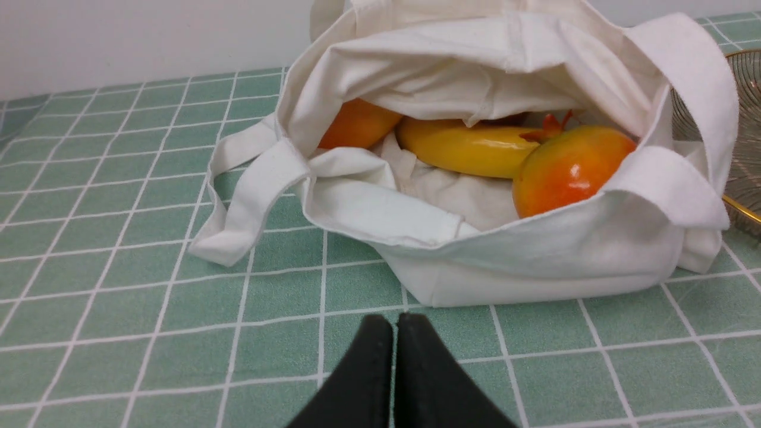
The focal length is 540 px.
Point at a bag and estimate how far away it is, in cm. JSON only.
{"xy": [535, 261], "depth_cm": 26.0}
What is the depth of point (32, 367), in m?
0.312
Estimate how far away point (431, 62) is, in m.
0.319
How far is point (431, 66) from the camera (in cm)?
32.2
